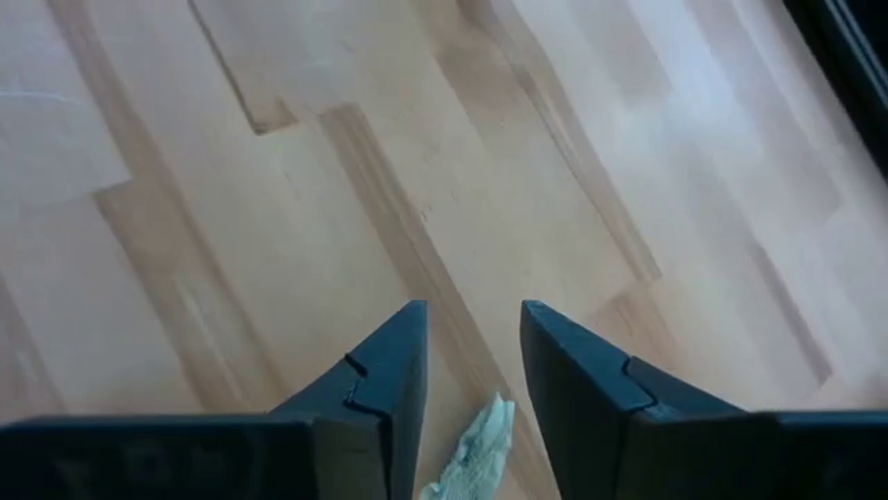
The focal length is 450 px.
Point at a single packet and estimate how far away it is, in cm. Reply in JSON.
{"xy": [469, 456], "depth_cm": 16.5}
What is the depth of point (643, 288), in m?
0.215
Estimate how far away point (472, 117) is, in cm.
20.5
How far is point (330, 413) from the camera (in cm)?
5.8
